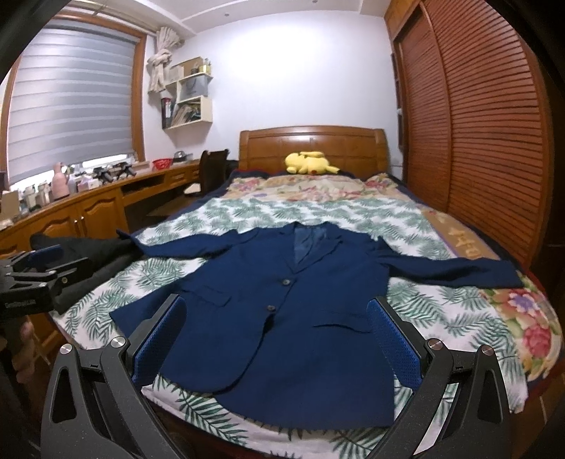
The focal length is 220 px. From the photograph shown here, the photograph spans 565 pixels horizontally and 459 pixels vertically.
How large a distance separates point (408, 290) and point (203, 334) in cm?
43.5

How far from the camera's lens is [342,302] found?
1.307 ft

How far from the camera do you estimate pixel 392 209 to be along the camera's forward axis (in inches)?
34.39

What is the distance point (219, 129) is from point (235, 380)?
2.400 metres

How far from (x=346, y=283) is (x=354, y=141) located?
1794mm

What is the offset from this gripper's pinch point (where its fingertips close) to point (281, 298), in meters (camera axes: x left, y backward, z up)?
(-0.011, -0.312, -0.098)

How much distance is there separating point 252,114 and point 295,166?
81.7 cm

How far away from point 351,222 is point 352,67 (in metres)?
1.873

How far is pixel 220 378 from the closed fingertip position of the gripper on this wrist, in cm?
20.8

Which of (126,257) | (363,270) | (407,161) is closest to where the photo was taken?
(363,270)

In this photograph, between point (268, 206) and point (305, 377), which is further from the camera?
point (268, 206)

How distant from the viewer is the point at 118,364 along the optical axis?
5.0 centimetres

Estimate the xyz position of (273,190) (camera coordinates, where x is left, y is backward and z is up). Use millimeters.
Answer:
(21, -1596, 322)

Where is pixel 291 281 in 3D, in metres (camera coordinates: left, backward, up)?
(-0.036, -0.495, -0.112)

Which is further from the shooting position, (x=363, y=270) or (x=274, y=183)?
(x=274, y=183)

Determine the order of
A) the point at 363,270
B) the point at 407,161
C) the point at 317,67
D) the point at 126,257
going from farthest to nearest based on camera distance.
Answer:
1. the point at 317,67
2. the point at 407,161
3. the point at 126,257
4. the point at 363,270

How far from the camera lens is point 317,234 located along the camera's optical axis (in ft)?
2.432

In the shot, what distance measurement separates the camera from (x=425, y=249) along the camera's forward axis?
0.559 meters

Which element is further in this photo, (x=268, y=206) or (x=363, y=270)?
(x=268, y=206)

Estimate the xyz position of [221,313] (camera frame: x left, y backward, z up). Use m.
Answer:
(0.103, -0.383, -0.151)

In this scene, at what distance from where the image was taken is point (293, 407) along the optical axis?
199mm

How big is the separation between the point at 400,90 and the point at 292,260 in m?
1.745

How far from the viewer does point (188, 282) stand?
0.475 metres

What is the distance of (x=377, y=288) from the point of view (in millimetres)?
423

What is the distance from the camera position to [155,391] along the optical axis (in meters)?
0.218

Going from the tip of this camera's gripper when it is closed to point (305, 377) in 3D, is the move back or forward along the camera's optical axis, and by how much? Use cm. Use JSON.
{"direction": "forward", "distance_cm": 11.2}

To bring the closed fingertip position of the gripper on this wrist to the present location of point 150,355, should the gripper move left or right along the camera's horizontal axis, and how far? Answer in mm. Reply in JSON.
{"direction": "left", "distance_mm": 52}
